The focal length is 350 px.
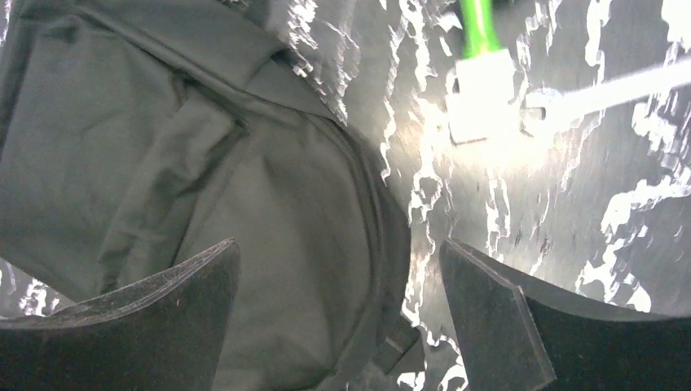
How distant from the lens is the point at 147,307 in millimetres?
78

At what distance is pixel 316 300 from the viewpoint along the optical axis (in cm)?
28.2

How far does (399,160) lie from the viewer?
0.317 meters

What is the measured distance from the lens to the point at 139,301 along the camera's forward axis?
0.264 ft

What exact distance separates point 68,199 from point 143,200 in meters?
0.087

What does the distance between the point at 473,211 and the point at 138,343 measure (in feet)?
0.909

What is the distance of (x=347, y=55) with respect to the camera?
12.64 inches

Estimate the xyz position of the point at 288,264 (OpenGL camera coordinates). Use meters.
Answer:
(-0.048, -0.055, -0.296)

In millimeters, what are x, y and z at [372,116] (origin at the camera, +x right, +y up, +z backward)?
(24, 75, -320)

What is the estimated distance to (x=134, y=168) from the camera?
298mm

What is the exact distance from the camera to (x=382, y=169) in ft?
1.054

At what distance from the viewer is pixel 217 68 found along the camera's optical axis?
27.7 cm

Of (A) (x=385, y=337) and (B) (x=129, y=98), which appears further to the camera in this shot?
(A) (x=385, y=337)

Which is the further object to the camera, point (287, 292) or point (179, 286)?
point (287, 292)

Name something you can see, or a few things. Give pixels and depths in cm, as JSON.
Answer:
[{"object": "wrench", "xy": [603, 94], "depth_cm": 27.0}]

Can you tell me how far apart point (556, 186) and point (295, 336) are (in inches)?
9.69

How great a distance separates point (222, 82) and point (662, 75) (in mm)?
333
